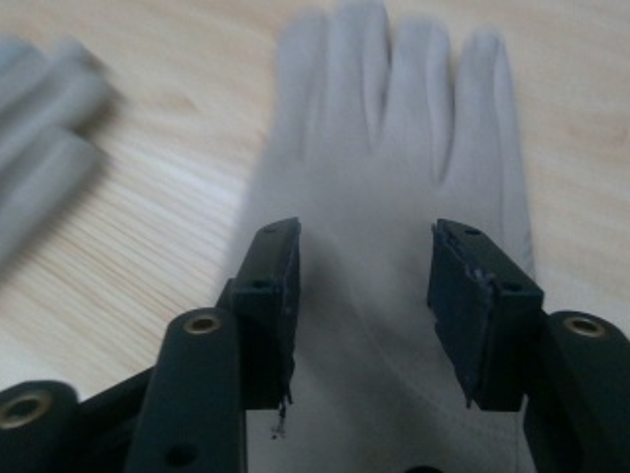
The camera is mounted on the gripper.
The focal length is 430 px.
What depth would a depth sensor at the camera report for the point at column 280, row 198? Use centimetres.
about 11.8 cm
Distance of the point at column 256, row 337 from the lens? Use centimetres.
about 6.9 cm
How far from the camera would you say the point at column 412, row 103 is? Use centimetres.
about 13.2 cm
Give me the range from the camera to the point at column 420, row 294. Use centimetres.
about 9.6 cm
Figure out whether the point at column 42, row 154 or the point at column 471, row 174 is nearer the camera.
the point at column 471, row 174
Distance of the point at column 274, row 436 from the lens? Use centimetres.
about 8.5 cm
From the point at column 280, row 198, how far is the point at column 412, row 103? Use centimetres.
about 5.2 cm
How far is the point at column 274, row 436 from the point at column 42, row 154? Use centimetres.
about 12.5 cm
